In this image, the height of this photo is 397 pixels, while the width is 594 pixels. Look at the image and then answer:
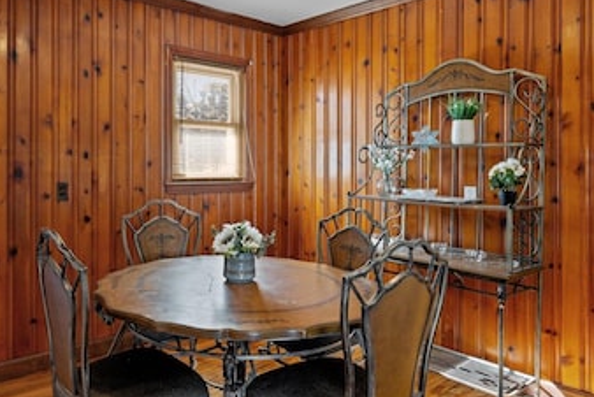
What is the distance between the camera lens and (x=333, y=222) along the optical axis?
4.34 m

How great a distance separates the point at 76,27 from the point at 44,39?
246mm

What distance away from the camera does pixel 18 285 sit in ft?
9.94

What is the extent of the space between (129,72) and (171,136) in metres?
0.58

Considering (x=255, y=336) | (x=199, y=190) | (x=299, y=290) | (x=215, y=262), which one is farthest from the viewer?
(x=199, y=190)

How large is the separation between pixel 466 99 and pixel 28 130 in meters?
2.80

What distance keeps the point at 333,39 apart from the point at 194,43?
3.81 feet

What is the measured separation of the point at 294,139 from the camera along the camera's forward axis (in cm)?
468

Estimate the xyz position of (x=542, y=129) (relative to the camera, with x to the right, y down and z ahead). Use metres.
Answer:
(1.37, -0.41, 3.19)

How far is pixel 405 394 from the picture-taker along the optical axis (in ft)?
6.40

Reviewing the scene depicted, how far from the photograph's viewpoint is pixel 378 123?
13.1 ft

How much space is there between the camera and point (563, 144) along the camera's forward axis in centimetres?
317

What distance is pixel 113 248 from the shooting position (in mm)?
3514

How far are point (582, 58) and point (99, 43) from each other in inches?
115

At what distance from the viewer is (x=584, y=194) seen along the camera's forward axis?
3120mm

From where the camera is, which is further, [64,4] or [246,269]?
[64,4]

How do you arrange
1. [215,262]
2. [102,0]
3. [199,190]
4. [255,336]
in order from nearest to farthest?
[255,336]
[215,262]
[102,0]
[199,190]

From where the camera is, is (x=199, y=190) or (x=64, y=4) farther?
(x=199, y=190)

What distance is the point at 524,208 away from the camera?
3.07 meters

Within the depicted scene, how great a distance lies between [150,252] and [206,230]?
1.01 metres

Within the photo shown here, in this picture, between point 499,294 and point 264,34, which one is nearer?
point 499,294

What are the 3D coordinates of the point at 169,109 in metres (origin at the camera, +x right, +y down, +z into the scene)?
(-0.98, -0.68, 3.81)

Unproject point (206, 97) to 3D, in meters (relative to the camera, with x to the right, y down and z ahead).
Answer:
(-0.76, -0.84, 4.18)
